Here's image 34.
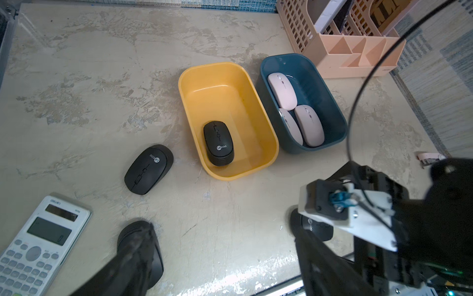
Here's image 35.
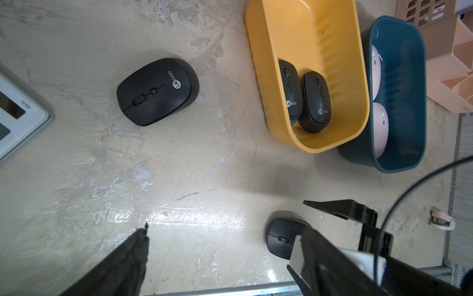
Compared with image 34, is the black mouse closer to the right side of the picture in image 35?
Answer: Yes.
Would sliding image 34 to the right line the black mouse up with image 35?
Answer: Yes.
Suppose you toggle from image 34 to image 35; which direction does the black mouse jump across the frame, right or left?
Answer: Right.
